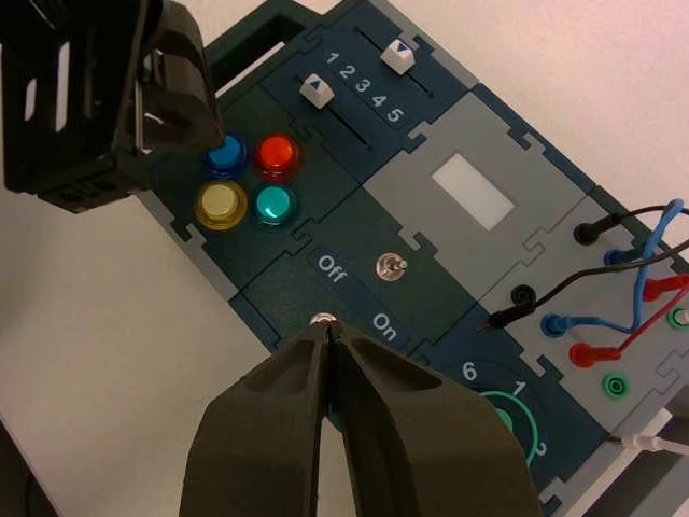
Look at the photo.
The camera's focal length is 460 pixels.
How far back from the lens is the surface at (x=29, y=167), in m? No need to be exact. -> Approximately 0.15 m.
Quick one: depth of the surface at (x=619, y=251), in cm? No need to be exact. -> Approximately 29 cm.
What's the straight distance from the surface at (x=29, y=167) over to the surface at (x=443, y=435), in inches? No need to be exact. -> Approximately 6 in.
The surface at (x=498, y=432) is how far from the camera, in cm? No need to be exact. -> Approximately 7 cm.
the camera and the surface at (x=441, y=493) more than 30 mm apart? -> Yes.
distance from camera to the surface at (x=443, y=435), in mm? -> Approximately 74 mm.
